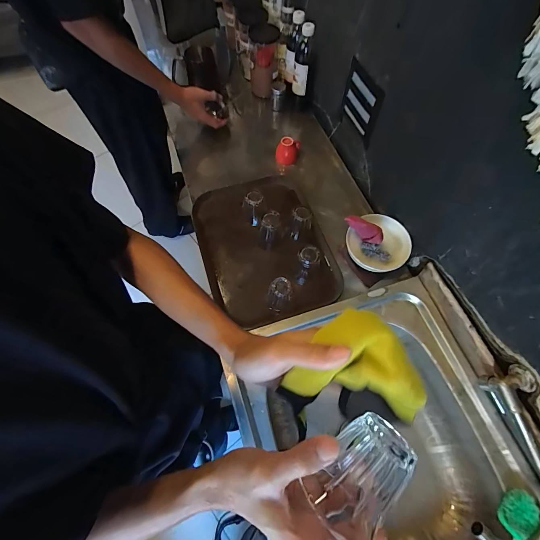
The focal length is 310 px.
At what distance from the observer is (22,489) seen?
0.704 feet

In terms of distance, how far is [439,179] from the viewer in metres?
0.638

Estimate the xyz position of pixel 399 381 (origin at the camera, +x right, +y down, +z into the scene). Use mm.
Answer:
(91, 79, 221)

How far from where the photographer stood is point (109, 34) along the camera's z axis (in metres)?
0.693

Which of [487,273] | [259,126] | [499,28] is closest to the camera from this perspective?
[499,28]

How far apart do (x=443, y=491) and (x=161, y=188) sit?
1.559 meters

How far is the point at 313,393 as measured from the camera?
24.7cm

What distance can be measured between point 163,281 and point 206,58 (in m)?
0.946

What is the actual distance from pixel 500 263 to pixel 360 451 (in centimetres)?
45.7

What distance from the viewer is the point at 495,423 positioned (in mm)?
599

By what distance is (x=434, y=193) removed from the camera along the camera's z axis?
0.659m

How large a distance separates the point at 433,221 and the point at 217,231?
0.516 metres

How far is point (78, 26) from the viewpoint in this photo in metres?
0.664

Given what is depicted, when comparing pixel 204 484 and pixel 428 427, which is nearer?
pixel 204 484

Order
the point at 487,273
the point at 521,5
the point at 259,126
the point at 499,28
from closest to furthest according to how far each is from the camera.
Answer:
1. the point at 521,5
2. the point at 499,28
3. the point at 487,273
4. the point at 259,126

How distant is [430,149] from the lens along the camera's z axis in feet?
2.085

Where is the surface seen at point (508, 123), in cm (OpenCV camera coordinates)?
(38.3, -23.4, 50.3)

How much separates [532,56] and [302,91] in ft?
2.431

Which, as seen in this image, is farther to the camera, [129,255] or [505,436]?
[505,436]

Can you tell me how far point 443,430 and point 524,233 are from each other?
46.6 centimetres

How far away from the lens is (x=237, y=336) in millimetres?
297

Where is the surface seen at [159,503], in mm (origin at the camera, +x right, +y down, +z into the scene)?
(-94, 199, 267)

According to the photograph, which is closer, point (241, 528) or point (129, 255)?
point (129, 255)
